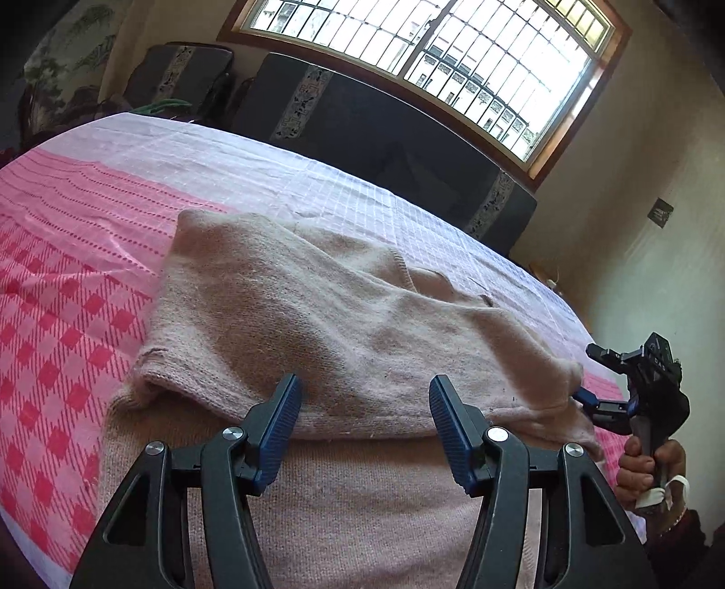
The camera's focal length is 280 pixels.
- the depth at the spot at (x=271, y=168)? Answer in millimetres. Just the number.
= 335
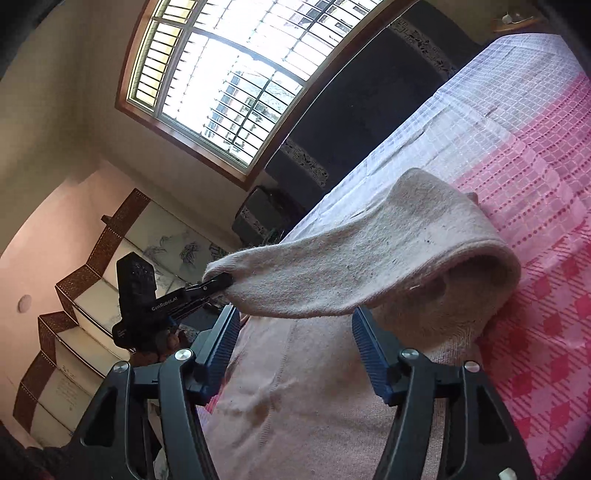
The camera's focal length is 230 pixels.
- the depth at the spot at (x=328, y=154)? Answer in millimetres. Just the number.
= 1234
